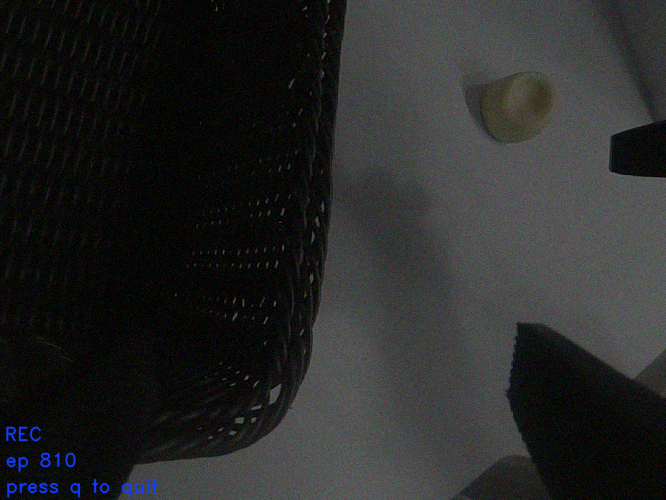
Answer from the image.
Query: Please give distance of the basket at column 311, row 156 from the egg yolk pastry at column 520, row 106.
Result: ~0.237 m.
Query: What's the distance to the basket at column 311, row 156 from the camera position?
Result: ~0.241 m.
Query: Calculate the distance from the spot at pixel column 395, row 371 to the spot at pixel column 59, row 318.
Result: ~0.219 m.
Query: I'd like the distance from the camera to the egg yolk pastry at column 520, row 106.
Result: ~0.412 m.
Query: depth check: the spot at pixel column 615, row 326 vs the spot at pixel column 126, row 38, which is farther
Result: The spot at pixel column 615, row 326.
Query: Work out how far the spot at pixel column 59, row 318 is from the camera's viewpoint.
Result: ~0.259 m.
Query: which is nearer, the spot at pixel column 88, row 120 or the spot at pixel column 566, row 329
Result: The spot at pixel column 88, row 120.
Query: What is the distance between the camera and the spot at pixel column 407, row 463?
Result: ~0.370 m.
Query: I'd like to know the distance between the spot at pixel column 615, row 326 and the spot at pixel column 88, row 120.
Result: ~0.451 m.
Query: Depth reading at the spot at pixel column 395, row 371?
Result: ~0.379 m.
